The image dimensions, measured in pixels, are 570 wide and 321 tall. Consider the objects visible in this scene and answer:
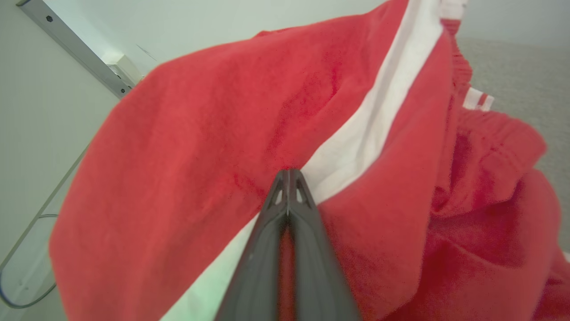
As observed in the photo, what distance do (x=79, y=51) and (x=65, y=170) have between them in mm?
305

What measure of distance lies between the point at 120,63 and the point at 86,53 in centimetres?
8.0

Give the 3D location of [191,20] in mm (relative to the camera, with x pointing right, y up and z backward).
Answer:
(-191, 301, -421)

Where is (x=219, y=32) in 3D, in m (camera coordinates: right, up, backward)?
(-0.136, 0.278, -0.427)

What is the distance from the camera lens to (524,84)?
0.507 feet

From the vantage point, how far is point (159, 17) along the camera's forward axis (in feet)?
1.416

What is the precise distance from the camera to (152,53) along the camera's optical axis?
514mm

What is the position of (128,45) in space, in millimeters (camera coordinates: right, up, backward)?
(-391, 308, -510)

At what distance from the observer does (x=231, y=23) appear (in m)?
0.406

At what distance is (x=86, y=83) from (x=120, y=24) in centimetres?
18.5

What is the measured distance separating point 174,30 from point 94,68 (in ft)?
0.949

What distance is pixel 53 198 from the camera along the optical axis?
522 millimetres

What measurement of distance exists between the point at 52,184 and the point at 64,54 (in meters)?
0.320

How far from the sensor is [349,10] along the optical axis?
0.335m

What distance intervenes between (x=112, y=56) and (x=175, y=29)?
9.51 inches

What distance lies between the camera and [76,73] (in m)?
0.506

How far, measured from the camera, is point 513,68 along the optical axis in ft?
0.530

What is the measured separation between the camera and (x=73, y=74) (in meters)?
0.499
